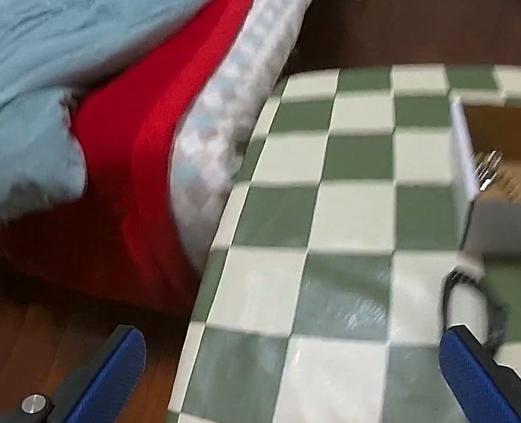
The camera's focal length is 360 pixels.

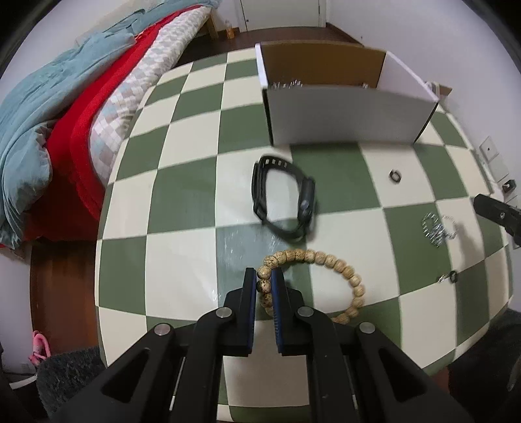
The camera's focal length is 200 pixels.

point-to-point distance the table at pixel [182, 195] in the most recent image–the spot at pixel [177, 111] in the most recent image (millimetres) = 149
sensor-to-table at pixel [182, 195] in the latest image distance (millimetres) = 182
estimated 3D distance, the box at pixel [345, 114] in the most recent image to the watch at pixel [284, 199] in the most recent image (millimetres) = 95
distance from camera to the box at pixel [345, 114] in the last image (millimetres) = 146
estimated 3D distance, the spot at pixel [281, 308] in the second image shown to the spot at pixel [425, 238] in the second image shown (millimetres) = 155
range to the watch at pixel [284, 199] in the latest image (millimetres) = 168
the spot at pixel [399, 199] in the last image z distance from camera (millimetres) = 155
